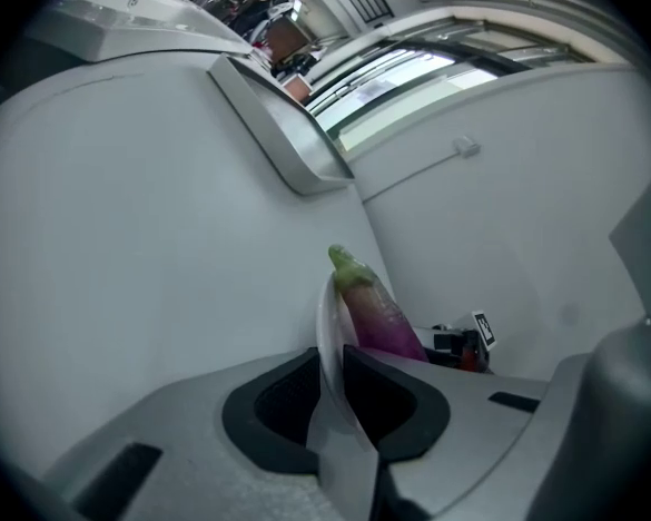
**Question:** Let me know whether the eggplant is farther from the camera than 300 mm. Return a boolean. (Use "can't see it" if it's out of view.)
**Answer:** false

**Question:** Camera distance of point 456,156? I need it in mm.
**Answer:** roughly 485 mm

